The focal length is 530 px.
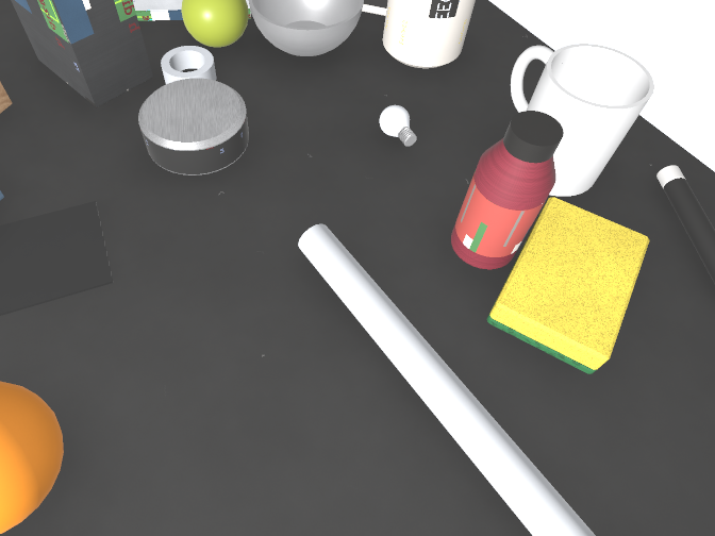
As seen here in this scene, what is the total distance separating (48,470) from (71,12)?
33.1cm

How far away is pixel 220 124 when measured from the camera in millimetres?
405

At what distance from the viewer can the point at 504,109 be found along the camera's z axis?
19.50 inches

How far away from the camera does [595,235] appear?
387mm

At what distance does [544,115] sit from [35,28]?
418 millimetres

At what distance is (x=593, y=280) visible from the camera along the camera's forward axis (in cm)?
36.5

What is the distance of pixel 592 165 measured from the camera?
0.413 meters

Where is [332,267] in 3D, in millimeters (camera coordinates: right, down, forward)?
(-17, 0, 354)

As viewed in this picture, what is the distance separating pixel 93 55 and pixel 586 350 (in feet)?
1.413

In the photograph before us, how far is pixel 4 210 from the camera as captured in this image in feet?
1.266

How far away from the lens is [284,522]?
11.28 inches

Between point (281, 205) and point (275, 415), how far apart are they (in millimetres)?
165

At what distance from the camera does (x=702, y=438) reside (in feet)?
1.103

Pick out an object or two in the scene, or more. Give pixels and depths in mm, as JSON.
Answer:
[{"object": "sponge", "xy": [570, 285], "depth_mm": 361}, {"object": "bowl", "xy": [305, 18], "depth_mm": 544}, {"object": "bottle", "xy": [508, 191], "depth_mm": 329}, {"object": "bulb", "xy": [397, 124], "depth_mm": 444}]

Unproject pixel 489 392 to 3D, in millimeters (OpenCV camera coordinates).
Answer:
(82, 78, 340)
